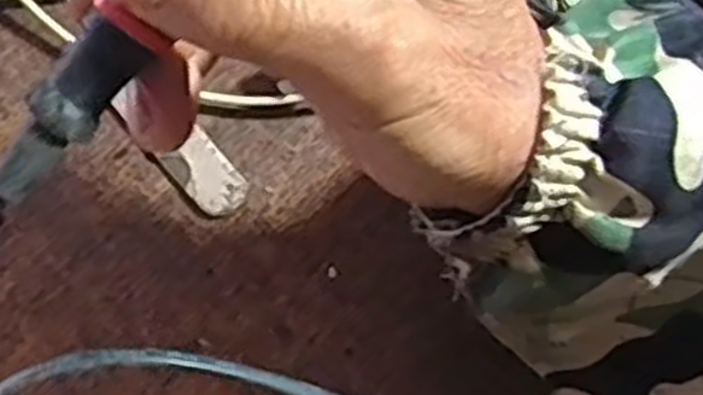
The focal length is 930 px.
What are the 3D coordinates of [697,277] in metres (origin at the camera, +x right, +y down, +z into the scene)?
(0.092, 0.021, 0.241)

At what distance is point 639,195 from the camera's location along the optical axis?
8.81 inches

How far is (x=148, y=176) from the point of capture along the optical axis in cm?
36.1

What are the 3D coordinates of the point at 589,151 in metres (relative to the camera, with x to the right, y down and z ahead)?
(0.058, -0.011, 0.222)

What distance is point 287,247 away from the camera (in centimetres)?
35.0

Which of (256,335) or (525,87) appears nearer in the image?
(525,87)

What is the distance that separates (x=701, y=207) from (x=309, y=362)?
162 mm

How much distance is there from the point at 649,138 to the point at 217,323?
0.596 ft

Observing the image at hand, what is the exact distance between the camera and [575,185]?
22.7 cm

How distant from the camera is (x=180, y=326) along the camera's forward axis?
343mm

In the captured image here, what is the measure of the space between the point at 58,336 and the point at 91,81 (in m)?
0.164

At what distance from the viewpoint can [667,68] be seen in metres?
0.232

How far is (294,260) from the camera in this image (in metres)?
0.349

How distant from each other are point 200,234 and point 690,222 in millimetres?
191

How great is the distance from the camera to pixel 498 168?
21.8cm

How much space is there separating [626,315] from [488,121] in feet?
0.272

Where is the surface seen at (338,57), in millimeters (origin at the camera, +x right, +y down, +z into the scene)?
(-3, -29, 193)

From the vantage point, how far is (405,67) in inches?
7.77
